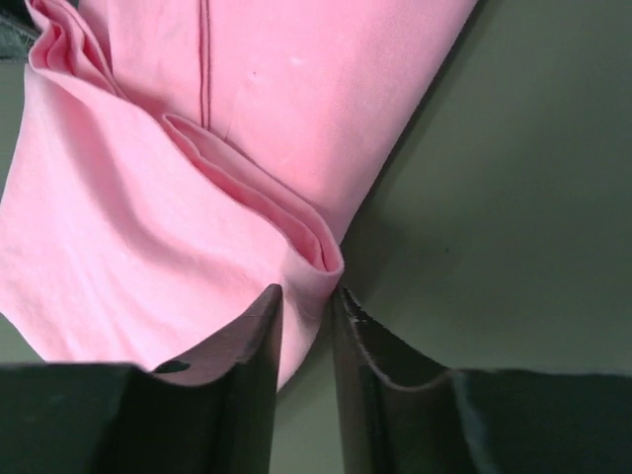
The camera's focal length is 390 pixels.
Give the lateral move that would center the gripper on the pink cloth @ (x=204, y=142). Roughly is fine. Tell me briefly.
Looks like 5 cm to the left.
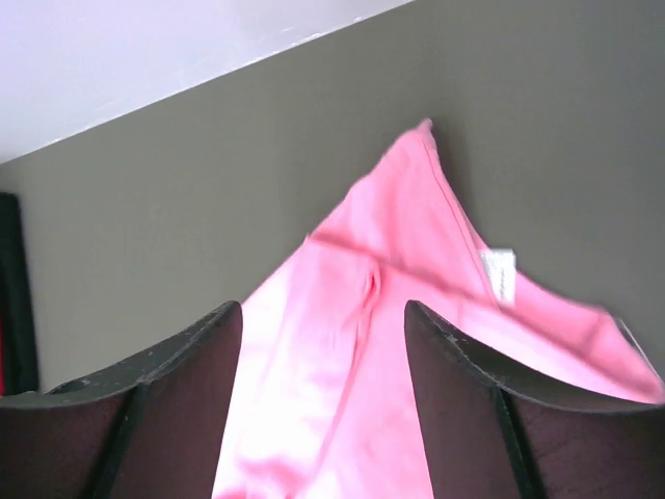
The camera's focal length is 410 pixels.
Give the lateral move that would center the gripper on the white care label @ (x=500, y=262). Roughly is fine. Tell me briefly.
Looks like 10 cm to the right.
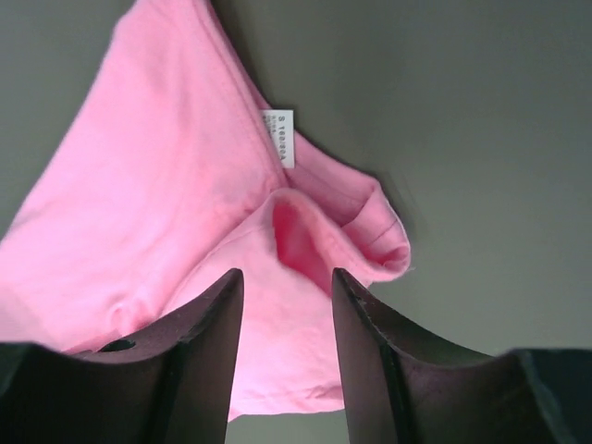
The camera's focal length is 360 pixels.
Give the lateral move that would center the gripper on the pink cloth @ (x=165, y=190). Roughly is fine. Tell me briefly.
Looks like 8 cm to the left.
